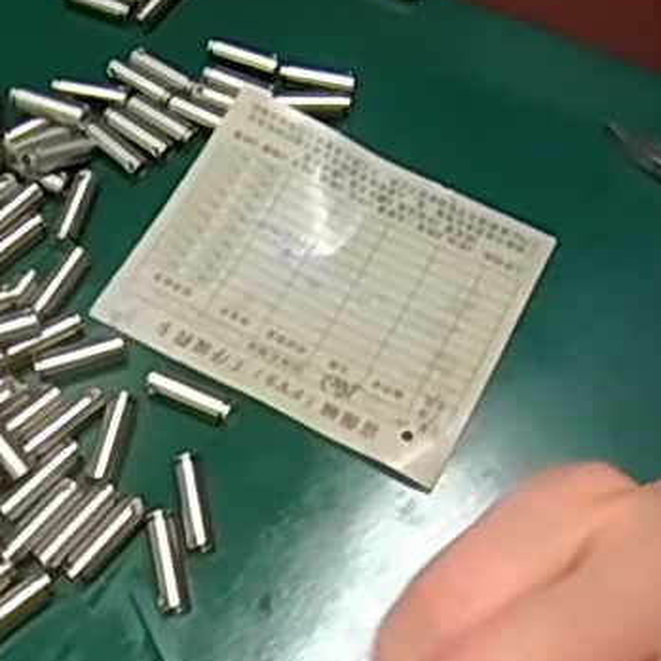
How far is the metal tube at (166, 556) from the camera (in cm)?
27.9
